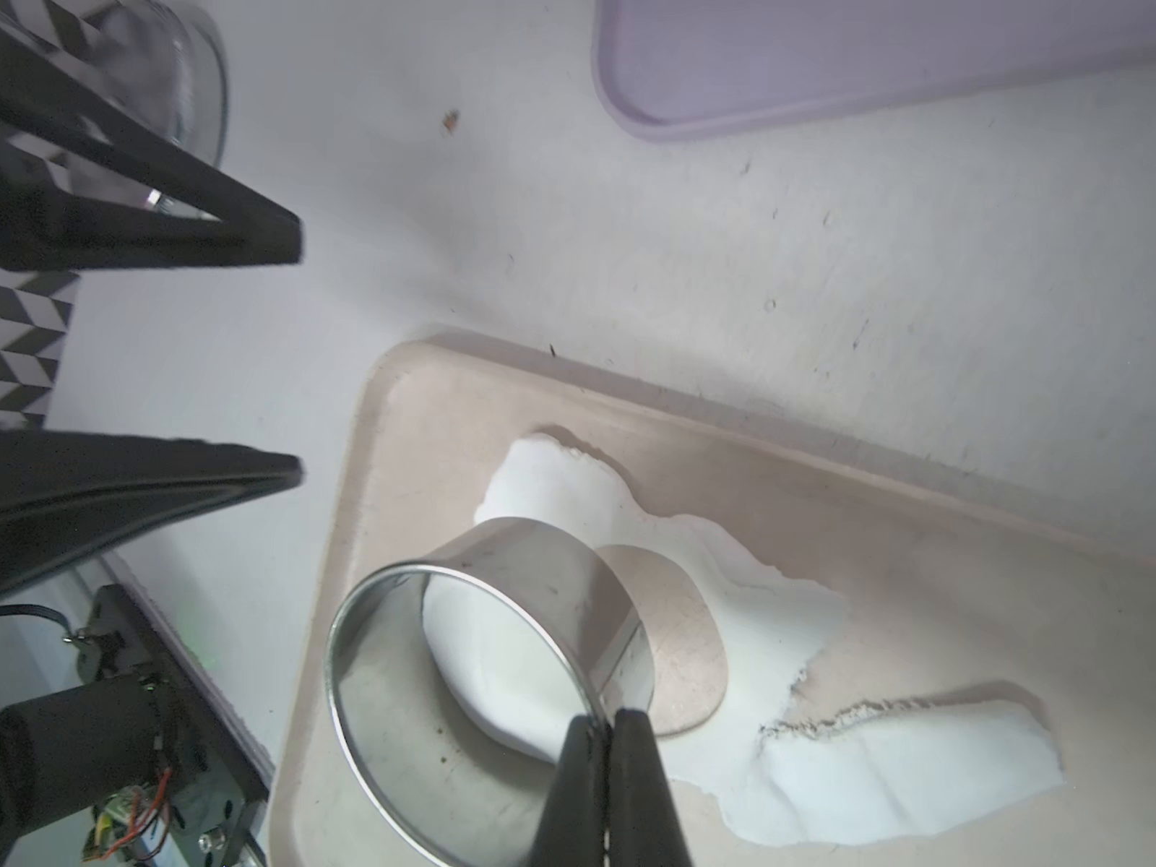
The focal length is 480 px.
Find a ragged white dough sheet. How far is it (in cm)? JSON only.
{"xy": [915, 769], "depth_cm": 13.8}
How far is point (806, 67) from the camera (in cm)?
15.4
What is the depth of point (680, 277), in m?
0.171
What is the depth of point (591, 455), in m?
0.182
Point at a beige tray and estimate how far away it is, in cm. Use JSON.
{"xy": [992, 606], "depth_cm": 13.3}
